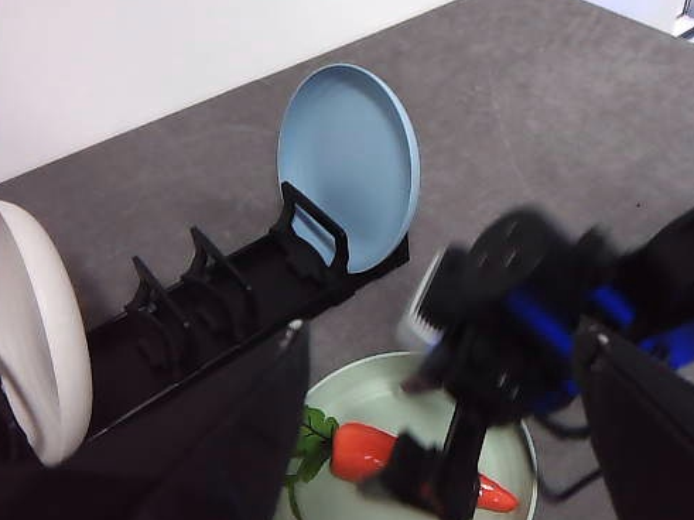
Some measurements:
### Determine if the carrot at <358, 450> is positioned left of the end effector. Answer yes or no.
yes

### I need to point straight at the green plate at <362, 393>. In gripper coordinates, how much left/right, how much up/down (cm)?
left: 6.8 cm, down: 26.1 cm

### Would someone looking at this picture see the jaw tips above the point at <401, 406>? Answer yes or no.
yes

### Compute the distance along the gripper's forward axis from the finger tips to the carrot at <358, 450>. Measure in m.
0.273 m

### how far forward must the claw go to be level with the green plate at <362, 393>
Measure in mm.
338 mm

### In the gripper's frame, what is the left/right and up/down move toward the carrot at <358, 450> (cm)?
left: 6.3 cm, down: 26.4 cm

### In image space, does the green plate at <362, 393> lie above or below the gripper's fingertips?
below

